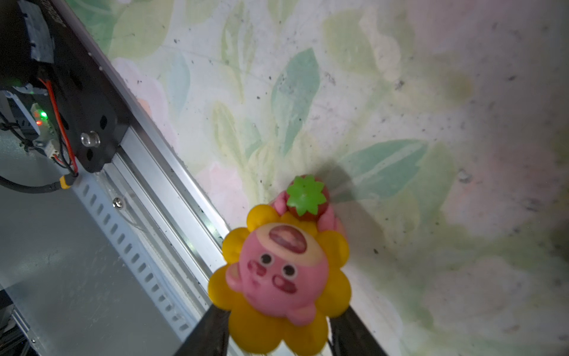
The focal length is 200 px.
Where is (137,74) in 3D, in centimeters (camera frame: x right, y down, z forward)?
(-9.7, -7.3, 13.7)

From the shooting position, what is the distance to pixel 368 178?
3.96 inches

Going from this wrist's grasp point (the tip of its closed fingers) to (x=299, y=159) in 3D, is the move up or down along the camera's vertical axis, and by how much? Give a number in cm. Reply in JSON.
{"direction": "up", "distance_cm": 6.5}

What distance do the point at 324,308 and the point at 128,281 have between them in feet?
0.719

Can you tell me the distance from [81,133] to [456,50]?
0.795ft

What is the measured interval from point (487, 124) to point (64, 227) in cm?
36.0

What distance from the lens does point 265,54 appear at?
104mm

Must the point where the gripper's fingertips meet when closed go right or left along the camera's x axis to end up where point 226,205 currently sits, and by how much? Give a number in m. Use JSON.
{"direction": "left", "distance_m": 0.035}

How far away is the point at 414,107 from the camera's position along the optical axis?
8.7 centimetres

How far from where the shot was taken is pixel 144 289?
0.643 feet

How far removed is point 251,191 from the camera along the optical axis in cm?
12.7

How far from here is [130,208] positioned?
174 mm

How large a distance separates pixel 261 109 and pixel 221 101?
2.7 centimetres

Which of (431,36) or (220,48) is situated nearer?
(431,36)

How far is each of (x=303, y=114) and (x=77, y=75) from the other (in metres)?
0.167

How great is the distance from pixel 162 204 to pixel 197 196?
0.130 ft

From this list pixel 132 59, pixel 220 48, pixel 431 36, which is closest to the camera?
pixel 431 36

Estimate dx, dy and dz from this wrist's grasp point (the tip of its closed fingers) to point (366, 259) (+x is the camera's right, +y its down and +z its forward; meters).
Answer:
(0.050, -0.013, 0.017)

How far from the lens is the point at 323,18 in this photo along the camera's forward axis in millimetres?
91

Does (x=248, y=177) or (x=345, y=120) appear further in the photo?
(x=248, y=177)

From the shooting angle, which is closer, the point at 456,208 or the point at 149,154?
the point at 456,208

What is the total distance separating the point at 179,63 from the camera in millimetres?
123

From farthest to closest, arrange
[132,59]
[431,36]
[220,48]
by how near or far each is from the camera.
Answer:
[132,59] > [220,48] > [431,36]

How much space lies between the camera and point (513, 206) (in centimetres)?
8.3

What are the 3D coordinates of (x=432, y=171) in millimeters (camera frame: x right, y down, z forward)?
(70, -7, 90)

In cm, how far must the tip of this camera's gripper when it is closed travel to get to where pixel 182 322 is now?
14.6

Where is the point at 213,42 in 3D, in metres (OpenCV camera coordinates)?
(-0.037, -0.077, 0.112)
